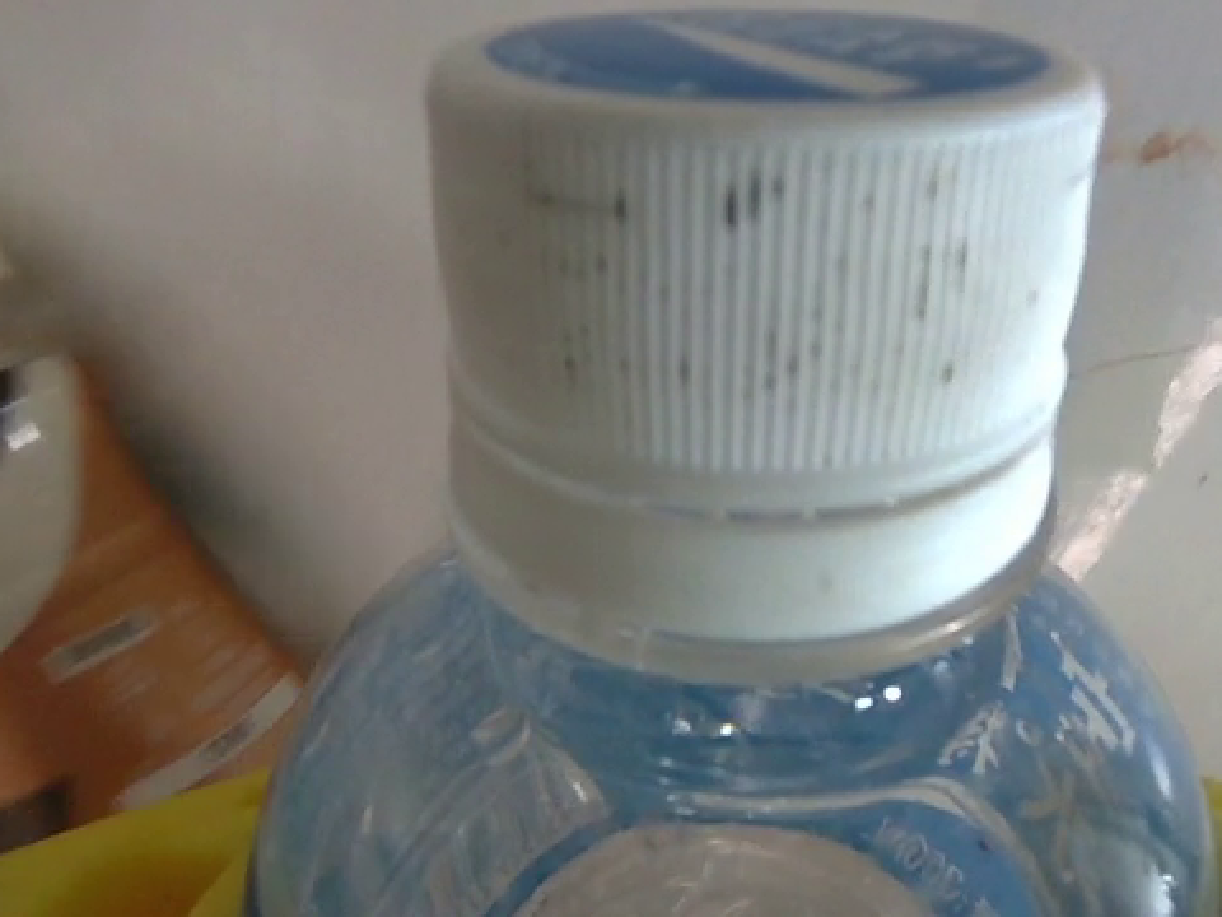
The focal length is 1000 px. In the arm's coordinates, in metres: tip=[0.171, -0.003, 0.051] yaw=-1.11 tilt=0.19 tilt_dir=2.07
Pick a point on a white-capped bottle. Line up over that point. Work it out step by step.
White-capped bottle: at (759, 469)
Going straight down, the gripper lands at: (790, 556)
Offset right in the picture ≈ 0.004 m
Offset up in the picture ≈ 0.042 m
Picture right, in the arm's axes = (cos(yaw), sin(yaw)) = (cos(-1.11), sin(-1.11)) = (0.445, -0.896)
Picture up, in the arm's axes = (-sin(yaw), cos(yaw)) = (0.896, 0.445)
Move = offset right · picture right + offset up · picture up = 0.004 · (0.445, -0.896) + 0.042 · (0.896, 0.445) = (0.039, 0.015) m
Target = tip + move = (0.171, -0.003) + (0.039, 0.015) = (0.210, 0.012) m
Length of the move = √(0.039² + 0.015²) = 0.042 m
Lined up already (within 0.02 m)? 0.042 ≥ 0.02, so no
